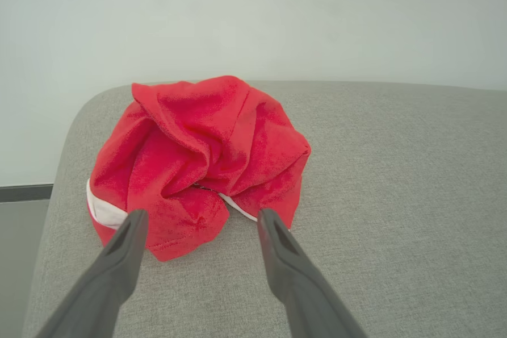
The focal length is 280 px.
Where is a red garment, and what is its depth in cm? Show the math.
Position in the image: (206, 142)
Edge pixels: (90, 177), (307, 158)
Apparent size = √((307 − 90)² + (177 − 158)²) = 218 px
Actual size ≈ 13.7 cm
Distance from the camera = focal length × actual size ÷ apparent size = 280 × 13.7 ÷ 218 = 17.6 cm
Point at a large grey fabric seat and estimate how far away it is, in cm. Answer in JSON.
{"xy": [433, 230], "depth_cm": 21.5}
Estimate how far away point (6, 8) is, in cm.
34.5
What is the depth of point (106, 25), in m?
0.377
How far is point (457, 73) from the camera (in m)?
0.484
